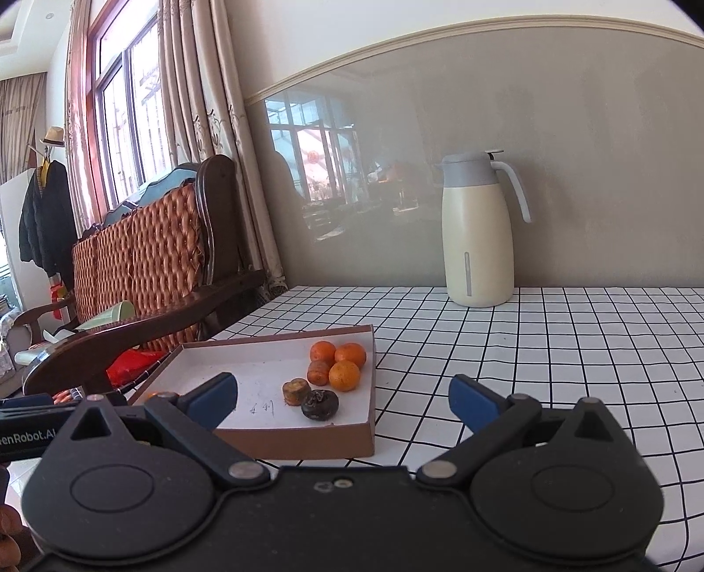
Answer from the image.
- Find how much deeper the table near (550, 352) is than the shallow brown cardboard tray near (308, 442) in this image. Measure in cm.
- Around 9.1 centimetres
- Quick one: the dark wrinkled fruit near (320, 404) nearer the lens than the spot at pixel (228, 128)?
- Yep
- How far is the table near (550, 352) located from the dark wrinkled fruit near (320, 404)? Measure in cm.
- Around 31.7 centimetres
- Say the depth of the spot at pixel (203, 75). Measure in cm.
- Around 74.8 centimetres
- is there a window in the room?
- yes, there's a tall window on the left side.
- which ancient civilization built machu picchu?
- the inca
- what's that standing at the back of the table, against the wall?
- it's a cream jug with a grey top and handle, like a thermos pitcher.
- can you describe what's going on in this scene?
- a gripper is reaching over a table with a white and black grid pattern, where a shallow box holds some fruit and a cream jug stands near the wall. to the left there's a wooden bench with a tufted brown back, under a window with long curtains.
